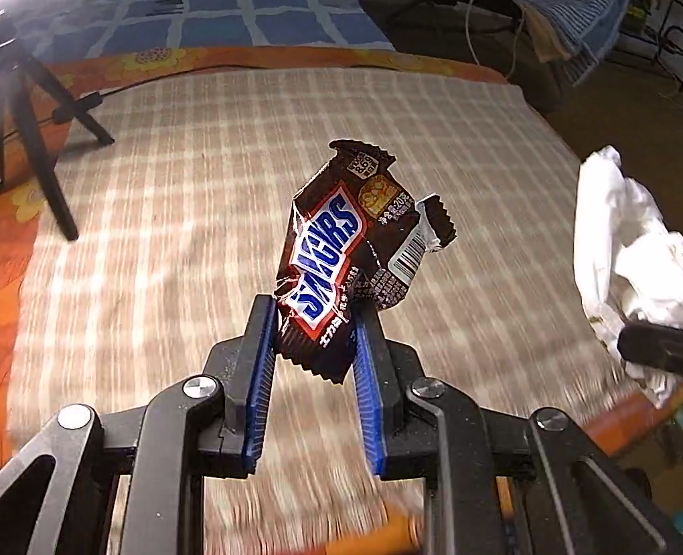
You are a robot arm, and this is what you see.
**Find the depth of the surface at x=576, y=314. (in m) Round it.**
0.35 m

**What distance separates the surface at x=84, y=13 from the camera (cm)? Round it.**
65 cm

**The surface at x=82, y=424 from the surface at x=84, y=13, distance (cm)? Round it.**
100 cm

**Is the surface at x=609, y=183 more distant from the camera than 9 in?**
no

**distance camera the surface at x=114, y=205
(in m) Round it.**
0.34 m

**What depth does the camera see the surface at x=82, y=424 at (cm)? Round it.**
7 cm

